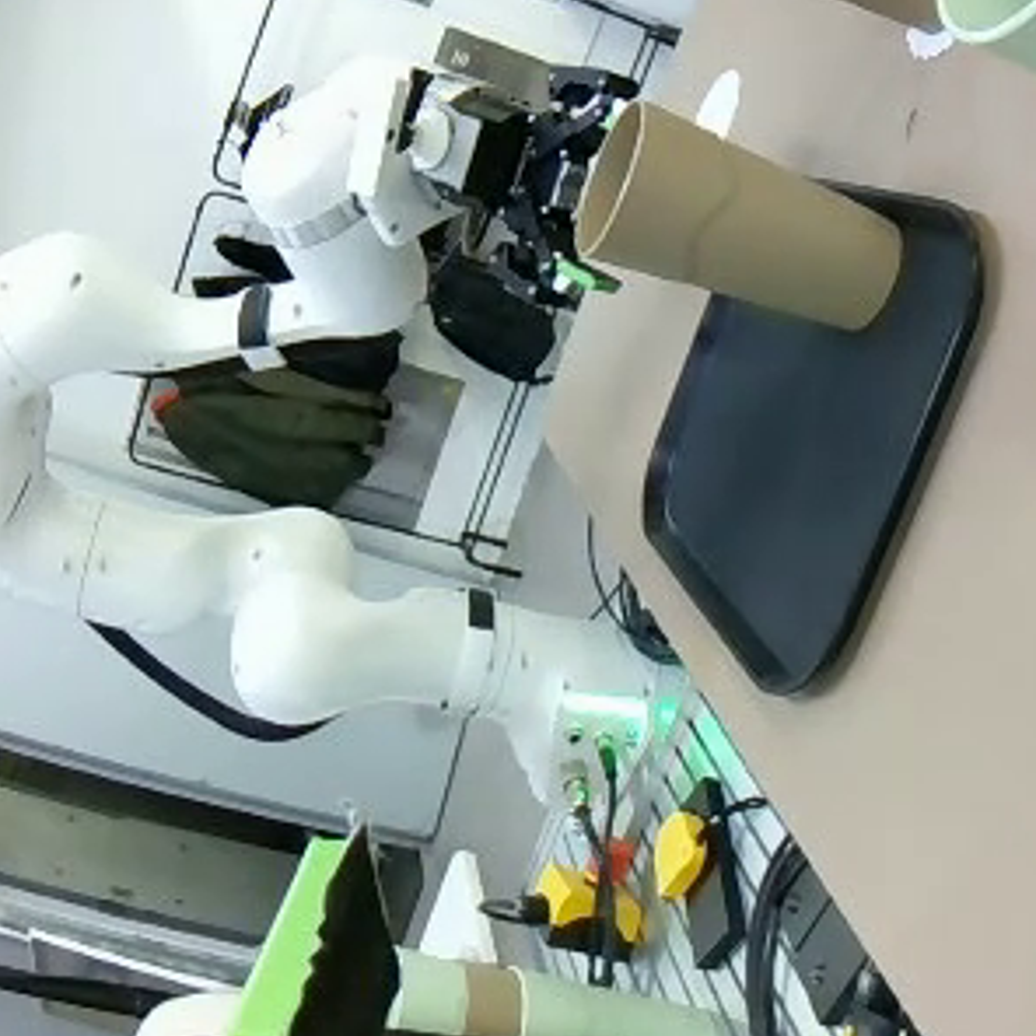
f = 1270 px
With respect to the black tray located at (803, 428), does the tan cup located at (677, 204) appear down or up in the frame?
Up.
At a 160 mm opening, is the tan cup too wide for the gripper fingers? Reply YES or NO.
NO.
